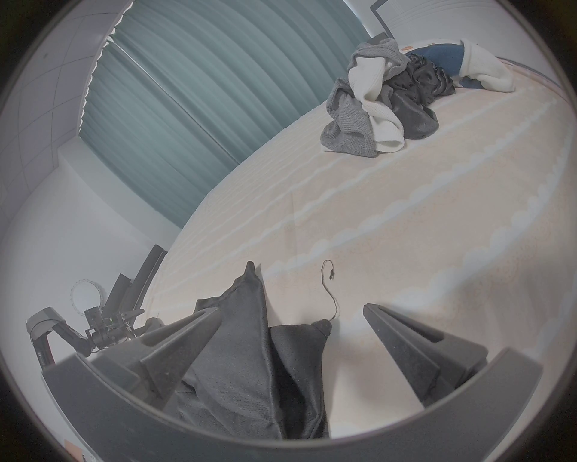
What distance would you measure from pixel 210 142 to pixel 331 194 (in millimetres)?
1671

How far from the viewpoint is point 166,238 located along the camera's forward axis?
6.818 ft

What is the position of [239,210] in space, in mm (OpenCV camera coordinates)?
(-127, -54, 399)

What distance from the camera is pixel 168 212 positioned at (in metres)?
2.059

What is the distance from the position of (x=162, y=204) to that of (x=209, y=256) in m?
2.385

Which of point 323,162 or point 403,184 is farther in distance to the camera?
point 323,162

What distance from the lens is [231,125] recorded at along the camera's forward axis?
1257mm

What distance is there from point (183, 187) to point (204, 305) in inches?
81.86

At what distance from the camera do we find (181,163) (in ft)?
4.921

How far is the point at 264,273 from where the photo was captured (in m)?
0.189

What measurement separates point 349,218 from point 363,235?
0.030 m

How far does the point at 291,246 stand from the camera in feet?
0.621

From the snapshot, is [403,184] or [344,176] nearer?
[403,184]

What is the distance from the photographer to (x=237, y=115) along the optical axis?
1.187 m

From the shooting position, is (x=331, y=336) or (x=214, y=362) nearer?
(x=331, y=336)

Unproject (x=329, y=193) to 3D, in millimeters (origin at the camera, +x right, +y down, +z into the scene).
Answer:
(56, -51, 204)

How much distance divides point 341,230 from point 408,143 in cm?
16.2

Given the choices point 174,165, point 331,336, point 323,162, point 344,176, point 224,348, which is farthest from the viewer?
point 174,165

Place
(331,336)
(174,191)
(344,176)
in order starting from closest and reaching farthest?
(331,336) < (344,176) < (174,191)

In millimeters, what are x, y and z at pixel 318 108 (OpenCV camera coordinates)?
(185, -750, 792)

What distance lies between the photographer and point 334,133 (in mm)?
263

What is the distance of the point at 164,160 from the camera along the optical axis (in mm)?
1446

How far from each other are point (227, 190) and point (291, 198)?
0.603 metres
